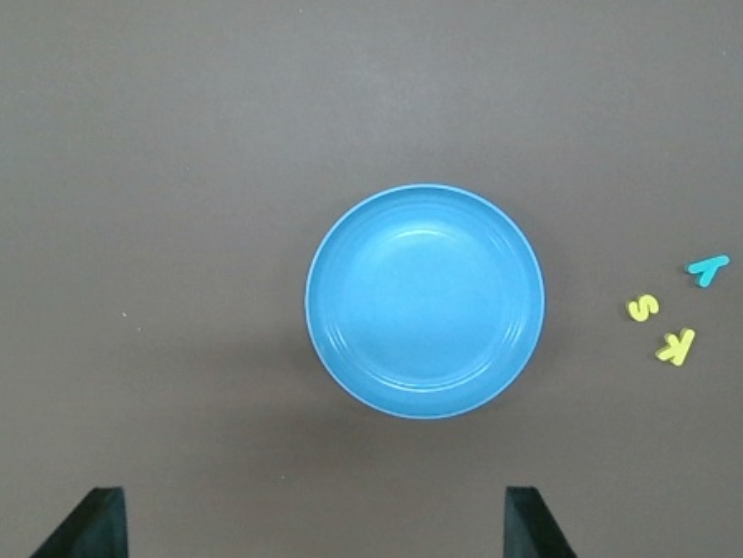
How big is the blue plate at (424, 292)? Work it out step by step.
Real size ≈ 19.6 cm
Edges: (306, 301), (543, 301)
Apparent size = 543 − 306 = 237 px
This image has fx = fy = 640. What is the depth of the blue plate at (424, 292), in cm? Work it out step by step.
Depth = focal length × real size / apparent size = 640 × 19.6 / 237 = 52.9 cm
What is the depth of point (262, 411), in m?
0.568
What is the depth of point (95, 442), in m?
0.575
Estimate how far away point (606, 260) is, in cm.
54.9
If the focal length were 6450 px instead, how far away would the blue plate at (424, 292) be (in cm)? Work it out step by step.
Depth = focal length × real size / apparent size = 6450 × 19.6 / 237 = 533.4 cm
